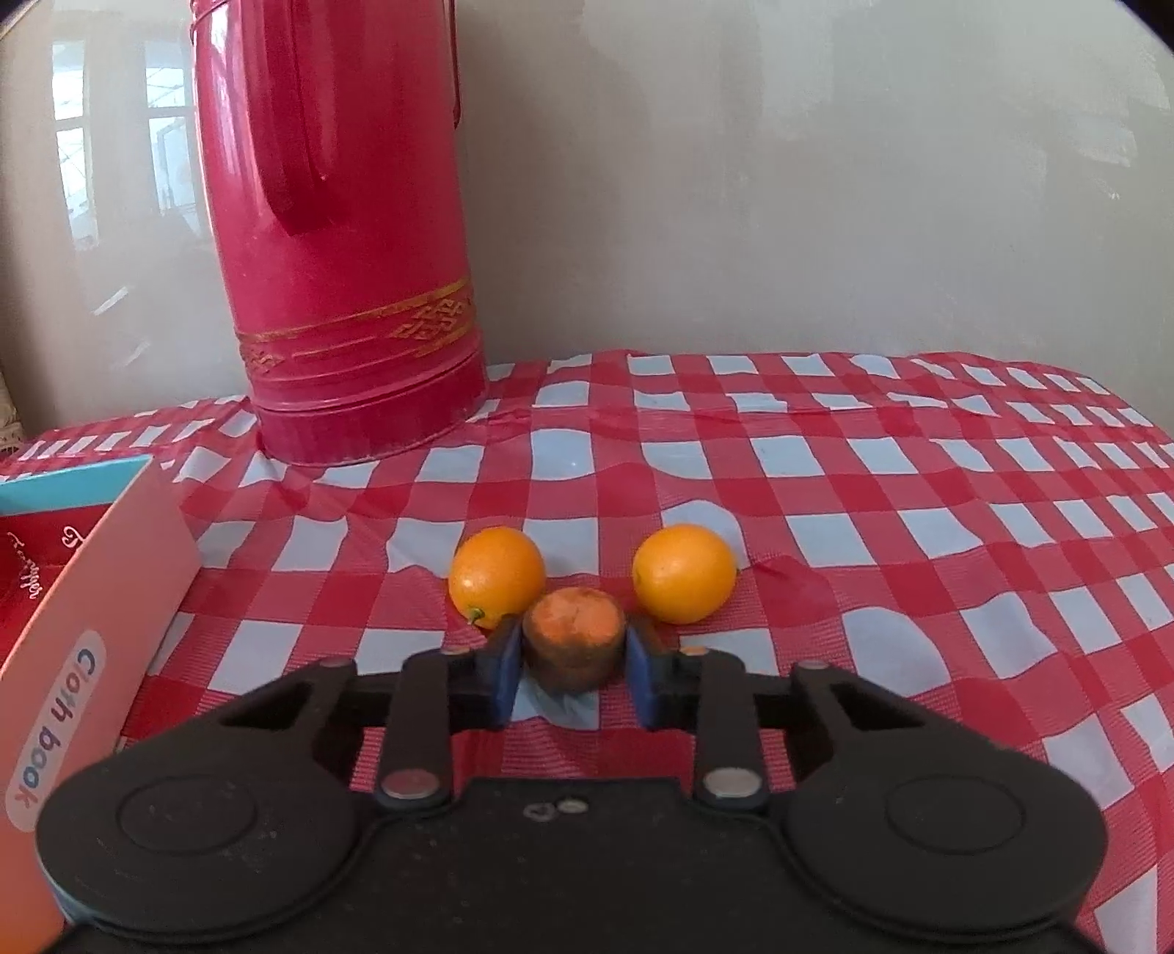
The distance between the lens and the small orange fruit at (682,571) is 15.6cm.
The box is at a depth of 13.6cm.
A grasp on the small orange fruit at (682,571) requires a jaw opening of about 3.2cm.
